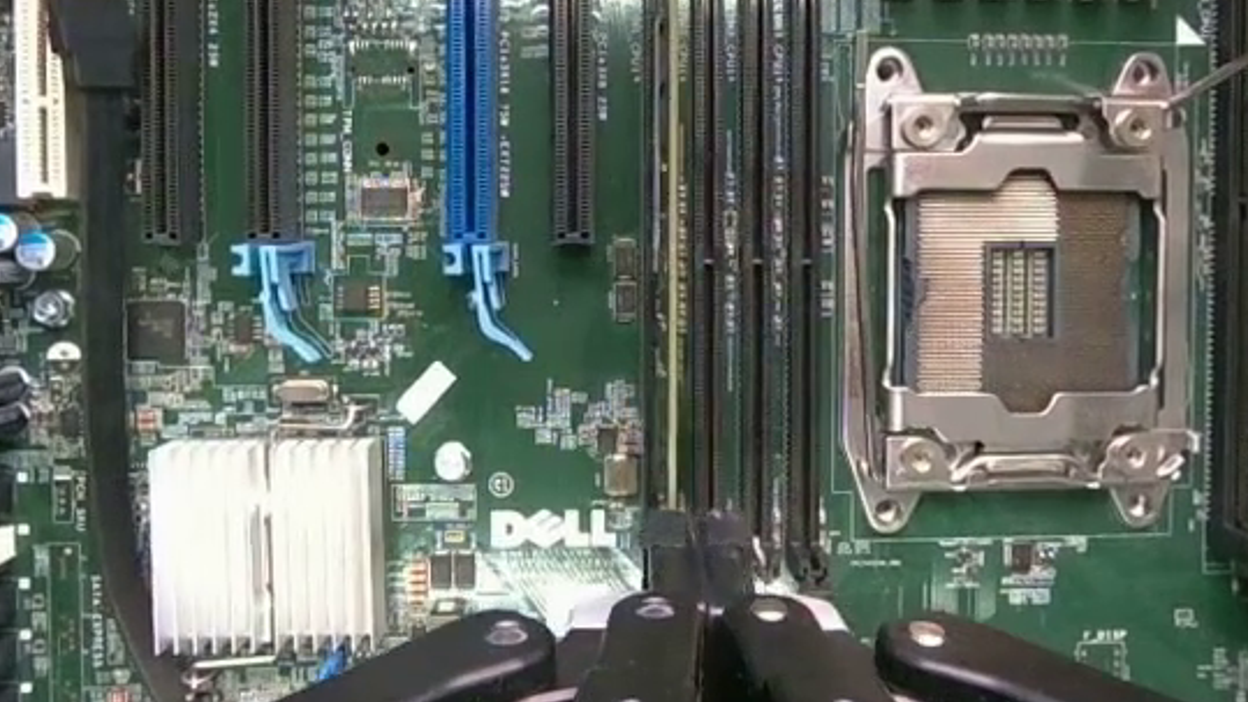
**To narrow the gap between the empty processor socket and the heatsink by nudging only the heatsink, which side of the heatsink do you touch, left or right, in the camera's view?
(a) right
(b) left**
b

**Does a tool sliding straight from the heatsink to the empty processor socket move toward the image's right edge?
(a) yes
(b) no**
a

